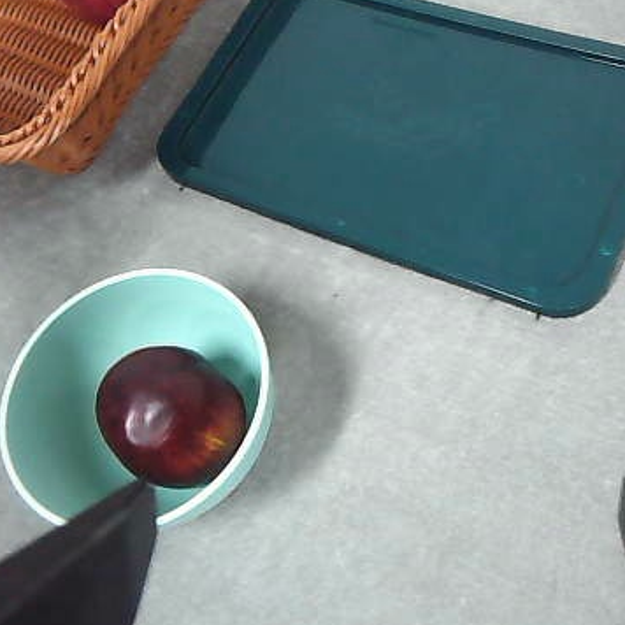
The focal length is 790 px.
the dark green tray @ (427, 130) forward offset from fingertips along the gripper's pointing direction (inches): 13.4
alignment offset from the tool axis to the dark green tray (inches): 0.9 to the right and 0.3 up
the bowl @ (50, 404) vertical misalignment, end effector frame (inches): 3.9 down
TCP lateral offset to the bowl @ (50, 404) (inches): 6.1 to the left
